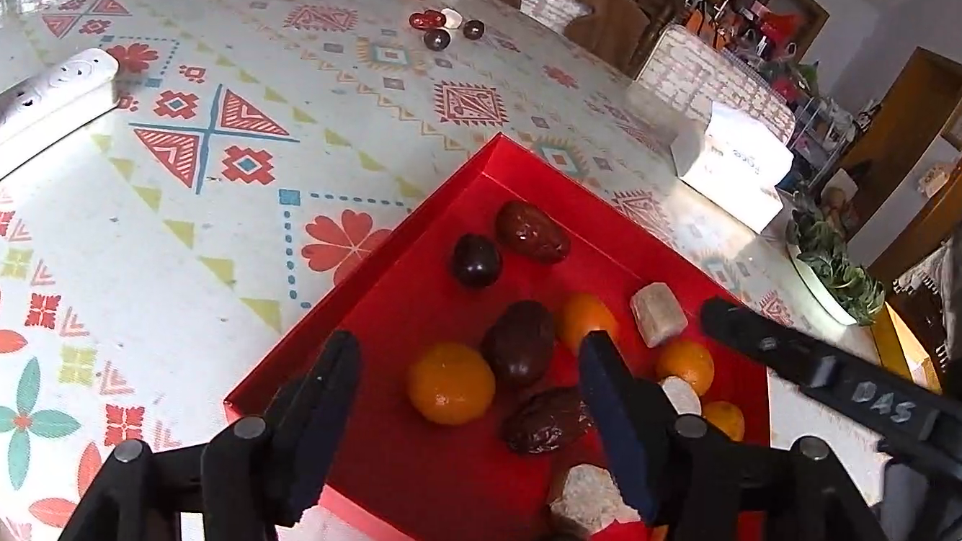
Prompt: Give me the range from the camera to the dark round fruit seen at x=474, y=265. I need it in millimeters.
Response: 217 mm

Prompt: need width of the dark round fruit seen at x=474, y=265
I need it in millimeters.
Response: 25 mm

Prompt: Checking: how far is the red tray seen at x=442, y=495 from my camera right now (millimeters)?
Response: 146 mm

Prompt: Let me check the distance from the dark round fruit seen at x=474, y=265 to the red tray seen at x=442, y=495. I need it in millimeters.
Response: 110 mm

